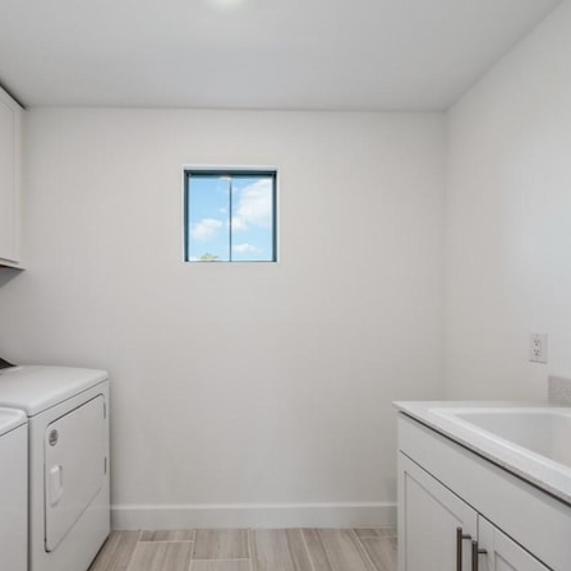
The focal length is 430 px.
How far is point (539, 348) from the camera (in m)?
1.758
